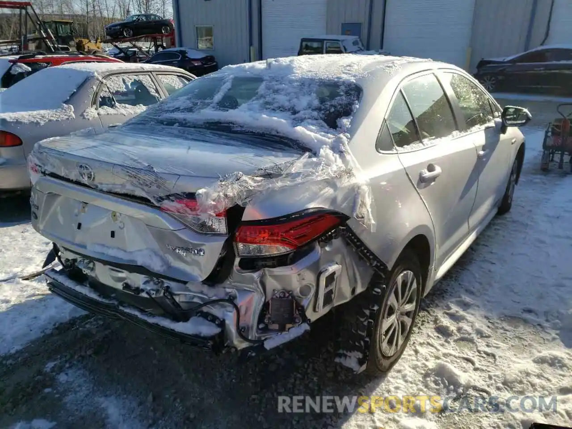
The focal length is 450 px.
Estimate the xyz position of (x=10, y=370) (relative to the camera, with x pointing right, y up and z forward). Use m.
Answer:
(-1.63, -0.92, 2.66)

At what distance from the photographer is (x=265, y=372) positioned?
2.67 meters

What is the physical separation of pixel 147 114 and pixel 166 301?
1645 mm

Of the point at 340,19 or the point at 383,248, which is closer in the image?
the point at 383,248

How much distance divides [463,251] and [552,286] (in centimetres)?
80

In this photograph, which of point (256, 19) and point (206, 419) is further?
point (256, 19)

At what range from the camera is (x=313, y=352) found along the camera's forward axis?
280 cm

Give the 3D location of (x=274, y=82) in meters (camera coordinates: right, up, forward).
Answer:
(-0.08, 0.88, 2.99)

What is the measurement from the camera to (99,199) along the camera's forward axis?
7.17ft

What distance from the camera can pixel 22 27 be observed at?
1364 cm

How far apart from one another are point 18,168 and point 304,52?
13915mm

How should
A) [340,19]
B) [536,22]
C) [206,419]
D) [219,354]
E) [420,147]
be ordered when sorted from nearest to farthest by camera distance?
[219,354] < [206,419] < [420,147] < [536,22] < [340,19]

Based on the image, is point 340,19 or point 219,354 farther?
point 340,19

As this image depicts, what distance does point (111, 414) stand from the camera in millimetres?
2359

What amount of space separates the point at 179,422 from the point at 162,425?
8 cm

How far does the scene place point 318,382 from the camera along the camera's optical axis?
2.59 meters

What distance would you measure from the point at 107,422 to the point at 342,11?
63.6ft

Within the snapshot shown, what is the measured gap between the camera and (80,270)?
2.53m

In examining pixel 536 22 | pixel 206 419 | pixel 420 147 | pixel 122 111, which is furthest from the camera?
pixel 536 22

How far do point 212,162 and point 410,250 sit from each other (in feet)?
4.14

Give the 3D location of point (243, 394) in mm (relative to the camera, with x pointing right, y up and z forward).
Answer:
(-238, -1003, 2510)

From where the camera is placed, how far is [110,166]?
2.11 meters

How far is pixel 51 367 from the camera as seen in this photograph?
2.70 meters
